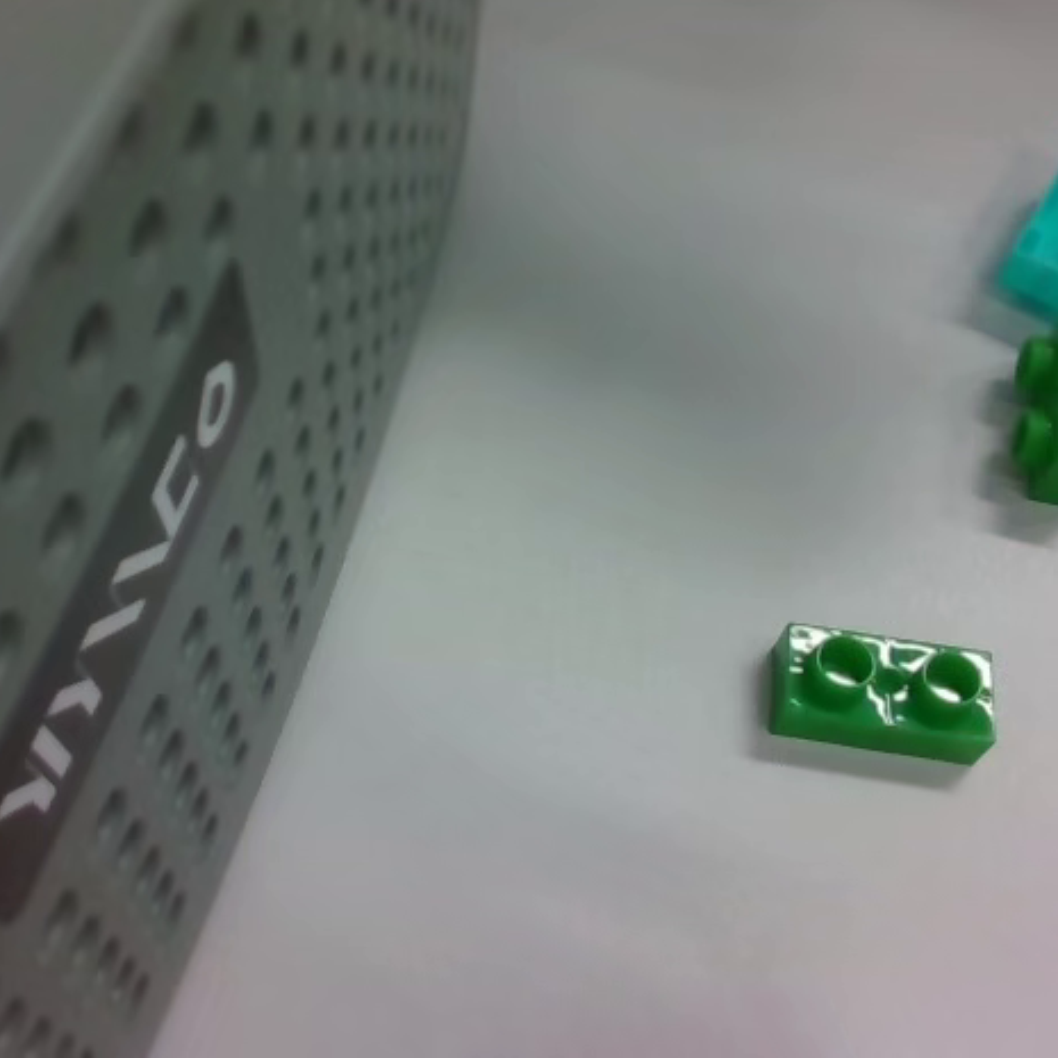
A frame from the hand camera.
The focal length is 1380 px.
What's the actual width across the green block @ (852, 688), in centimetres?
1.8
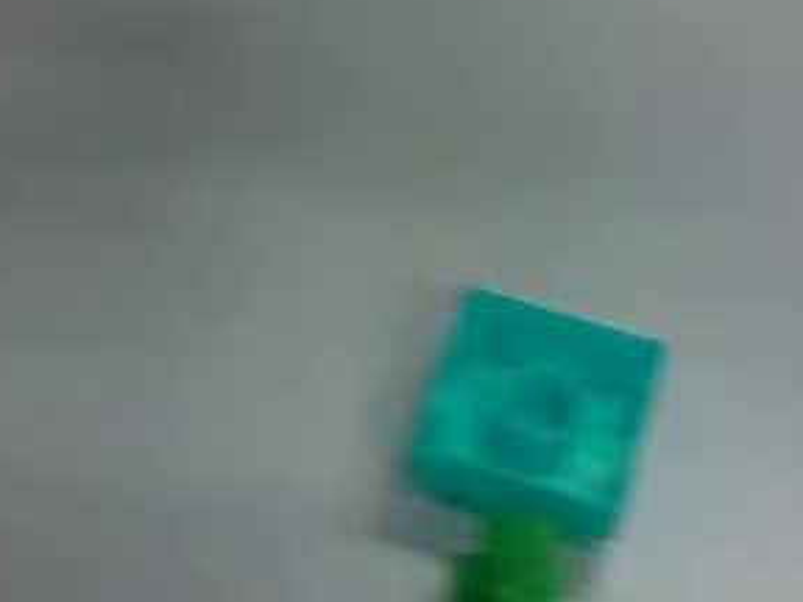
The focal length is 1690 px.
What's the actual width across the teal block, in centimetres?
3.1
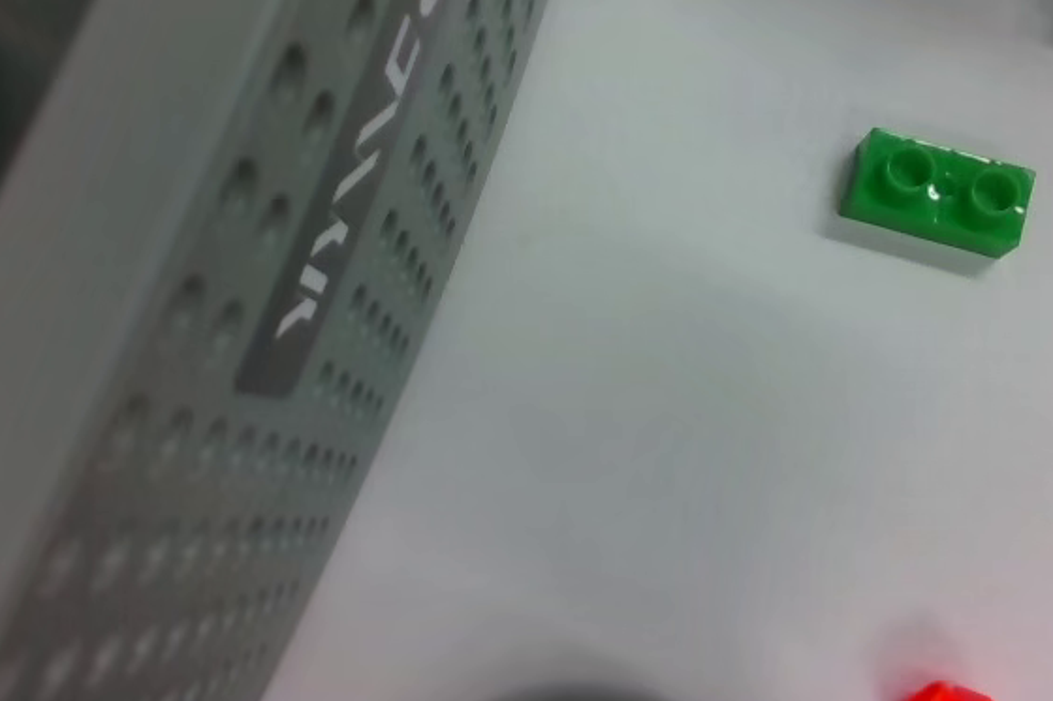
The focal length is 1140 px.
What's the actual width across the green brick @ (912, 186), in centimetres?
1.7
